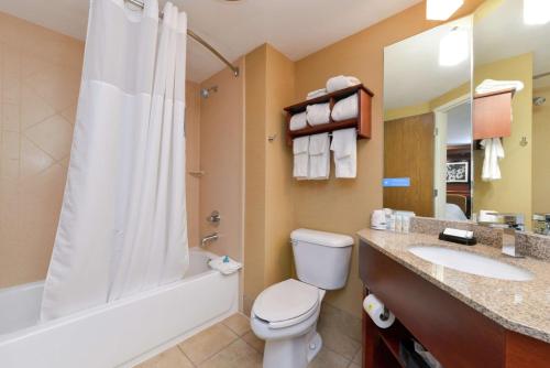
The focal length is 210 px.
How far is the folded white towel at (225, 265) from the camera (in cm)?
171.7
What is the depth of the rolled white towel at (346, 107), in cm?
133.1
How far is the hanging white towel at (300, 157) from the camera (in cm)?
159.2
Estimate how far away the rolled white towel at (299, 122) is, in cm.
157.7
